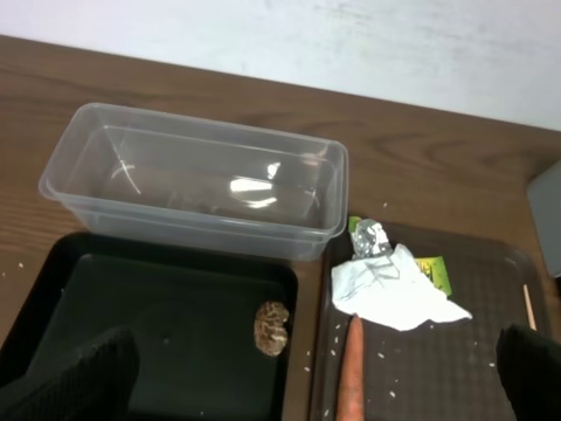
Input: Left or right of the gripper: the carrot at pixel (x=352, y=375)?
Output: right
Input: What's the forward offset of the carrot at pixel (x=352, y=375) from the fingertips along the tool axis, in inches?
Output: 8.5
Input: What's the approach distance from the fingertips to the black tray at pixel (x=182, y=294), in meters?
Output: 0.283
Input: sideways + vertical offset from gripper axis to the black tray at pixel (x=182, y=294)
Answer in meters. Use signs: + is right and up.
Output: [-0.159, -0.209]
